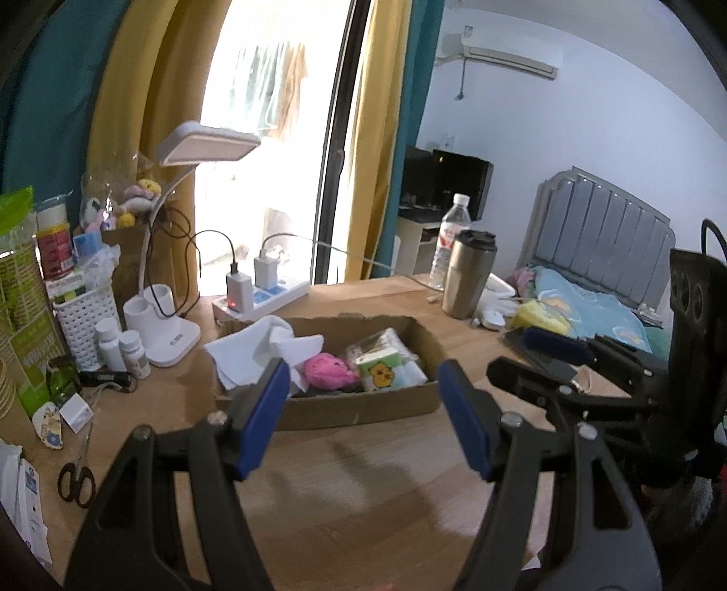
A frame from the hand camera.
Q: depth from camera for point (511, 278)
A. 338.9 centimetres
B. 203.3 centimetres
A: B
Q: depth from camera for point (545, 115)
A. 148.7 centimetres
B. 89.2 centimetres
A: A
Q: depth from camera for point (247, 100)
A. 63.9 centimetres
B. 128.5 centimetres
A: B
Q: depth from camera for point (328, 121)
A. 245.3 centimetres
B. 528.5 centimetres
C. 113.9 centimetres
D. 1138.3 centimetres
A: C
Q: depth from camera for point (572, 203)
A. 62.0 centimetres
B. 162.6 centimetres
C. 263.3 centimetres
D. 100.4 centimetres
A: B
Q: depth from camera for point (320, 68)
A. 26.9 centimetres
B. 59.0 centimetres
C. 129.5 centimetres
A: C
